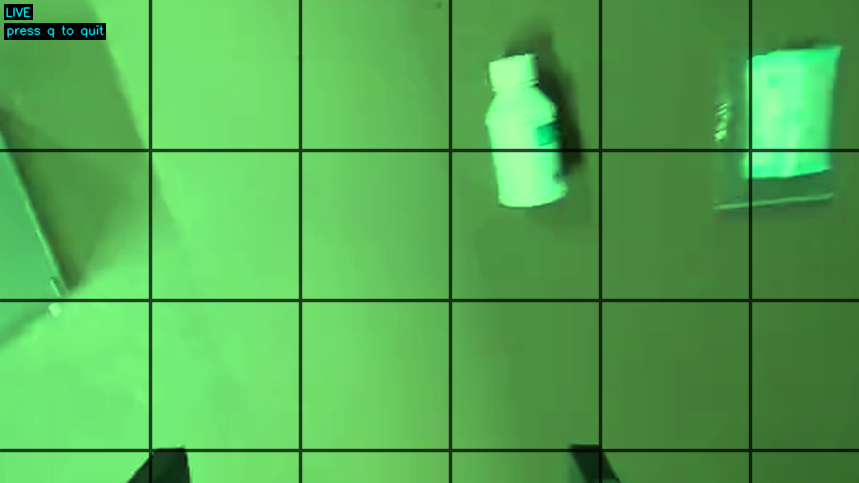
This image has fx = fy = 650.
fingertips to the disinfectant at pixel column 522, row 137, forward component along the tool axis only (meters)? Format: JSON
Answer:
{"answer_m": 0.295}
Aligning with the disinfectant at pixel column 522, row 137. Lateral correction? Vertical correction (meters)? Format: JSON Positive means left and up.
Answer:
{"left_m": -0.077, "up_m": 0.081}
